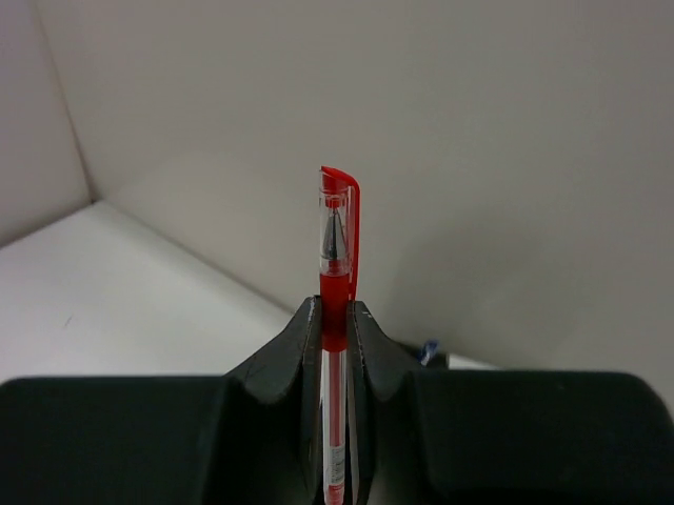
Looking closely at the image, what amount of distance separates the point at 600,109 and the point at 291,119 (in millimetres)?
265

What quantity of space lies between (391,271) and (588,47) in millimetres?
265

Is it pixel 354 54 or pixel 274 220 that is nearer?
pixel 354 54

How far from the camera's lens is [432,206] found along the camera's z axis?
38.3 cm

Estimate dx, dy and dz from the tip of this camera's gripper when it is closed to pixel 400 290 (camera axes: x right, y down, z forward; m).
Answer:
(0.075, 0.024, 0.311)

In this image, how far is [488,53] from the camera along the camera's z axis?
0.291 meters

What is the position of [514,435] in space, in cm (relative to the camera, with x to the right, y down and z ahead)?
(1.4, 1.4, 3.1)

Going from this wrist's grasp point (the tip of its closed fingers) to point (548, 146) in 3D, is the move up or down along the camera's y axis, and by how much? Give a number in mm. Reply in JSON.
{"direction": "up", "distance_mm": 97}

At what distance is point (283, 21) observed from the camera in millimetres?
362

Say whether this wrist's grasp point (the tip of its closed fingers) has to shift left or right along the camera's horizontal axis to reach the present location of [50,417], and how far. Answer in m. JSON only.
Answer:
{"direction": "left", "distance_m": 0.022}

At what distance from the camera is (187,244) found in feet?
2.141

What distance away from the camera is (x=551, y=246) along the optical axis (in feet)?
1.121

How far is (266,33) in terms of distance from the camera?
1.238ft

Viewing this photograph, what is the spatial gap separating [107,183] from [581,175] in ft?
2.228

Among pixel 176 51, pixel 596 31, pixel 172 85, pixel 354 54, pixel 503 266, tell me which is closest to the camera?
pixel 596 31

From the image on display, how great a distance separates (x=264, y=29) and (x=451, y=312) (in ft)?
1.092

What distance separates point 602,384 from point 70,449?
4.2cm

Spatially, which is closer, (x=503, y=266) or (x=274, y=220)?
(x=503, y=266)

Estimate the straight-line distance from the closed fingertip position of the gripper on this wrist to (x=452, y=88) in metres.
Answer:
0.240

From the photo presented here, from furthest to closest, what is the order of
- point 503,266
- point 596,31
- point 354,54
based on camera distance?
point 503,266
point 354,54
point 596,31

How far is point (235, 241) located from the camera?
1.898 feet

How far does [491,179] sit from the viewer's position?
13.34 inches

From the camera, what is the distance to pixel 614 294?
1.095 feet

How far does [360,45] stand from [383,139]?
3.13 inches

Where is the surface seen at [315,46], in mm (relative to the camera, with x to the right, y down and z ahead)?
(-16, -178, 359)

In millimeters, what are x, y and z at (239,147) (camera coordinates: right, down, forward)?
(-108, -118, 476)

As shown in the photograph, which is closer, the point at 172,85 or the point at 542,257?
the point at 542,257
